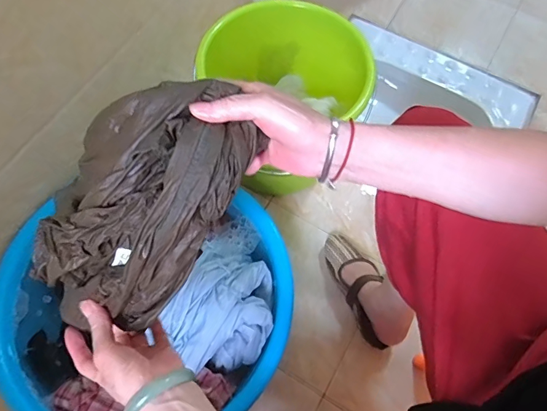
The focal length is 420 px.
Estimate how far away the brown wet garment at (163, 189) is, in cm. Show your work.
Opposite edges: (212, 78), (66, 323)
Real size: about 26.2 cm
Size in pixels = sqrt((212 - 66)^2 + (323 - 78)^2) = 285 px
Depth = focal length * real size / size in pixels = 420 * 26.2 / 285 = 38.6 cm
